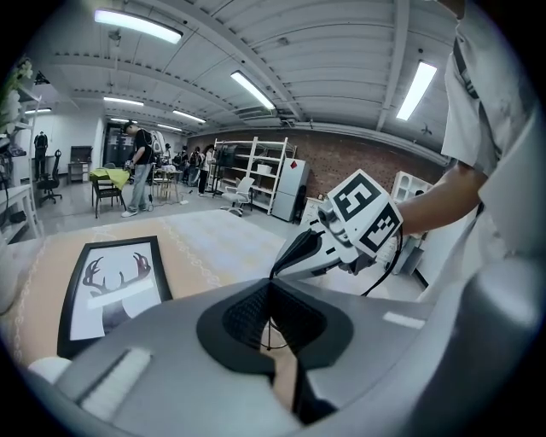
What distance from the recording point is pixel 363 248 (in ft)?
0.41

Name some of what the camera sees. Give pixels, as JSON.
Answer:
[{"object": "thin wire", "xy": [268, 345]}]

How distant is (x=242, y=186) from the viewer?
2845 millimetres

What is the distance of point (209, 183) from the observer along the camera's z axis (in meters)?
4.50

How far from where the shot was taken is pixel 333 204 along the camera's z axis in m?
0.17

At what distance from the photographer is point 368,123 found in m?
2.25

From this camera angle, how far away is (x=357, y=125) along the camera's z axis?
257.9cm

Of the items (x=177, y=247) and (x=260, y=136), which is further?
(x=260, y=136)

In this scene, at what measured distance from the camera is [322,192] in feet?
10.24

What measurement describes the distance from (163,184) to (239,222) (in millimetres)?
3468

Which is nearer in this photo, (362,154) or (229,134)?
(362,154)

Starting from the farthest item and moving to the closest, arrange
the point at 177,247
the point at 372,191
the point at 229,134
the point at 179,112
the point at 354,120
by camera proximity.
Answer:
the point at 229,134, the point at 179,112, the point at 354,120, the point at 177,247, the point at 372,191

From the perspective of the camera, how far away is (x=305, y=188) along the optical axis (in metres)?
3.19

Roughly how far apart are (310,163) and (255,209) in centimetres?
196.7

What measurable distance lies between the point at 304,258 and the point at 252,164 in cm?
397.3

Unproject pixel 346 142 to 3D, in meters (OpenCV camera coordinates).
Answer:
(1.954, -1.779, 2.632)

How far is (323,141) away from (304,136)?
23.08 inches

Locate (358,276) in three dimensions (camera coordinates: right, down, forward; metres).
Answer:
(0.227, 0.157, 0.262)
